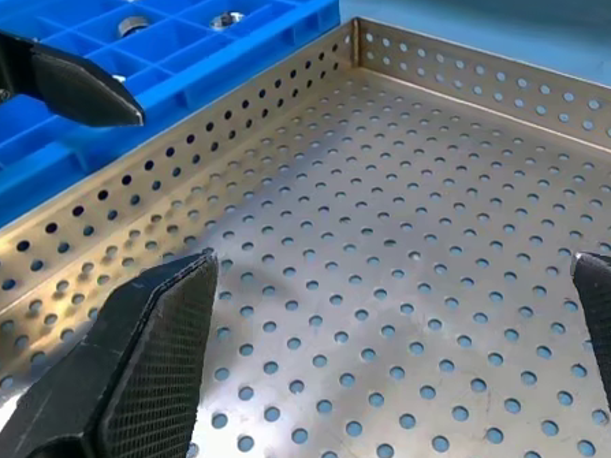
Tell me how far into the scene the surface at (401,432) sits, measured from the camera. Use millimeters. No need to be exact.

That's 212 mm.

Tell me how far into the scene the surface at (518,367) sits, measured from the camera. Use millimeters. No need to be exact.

That's 225 mm.

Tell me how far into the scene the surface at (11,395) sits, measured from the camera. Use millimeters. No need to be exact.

That's 239 mm.

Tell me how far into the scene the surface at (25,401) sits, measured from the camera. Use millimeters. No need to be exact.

That's 64 mm.

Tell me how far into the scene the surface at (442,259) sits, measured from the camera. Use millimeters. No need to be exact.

That's 270 mm.

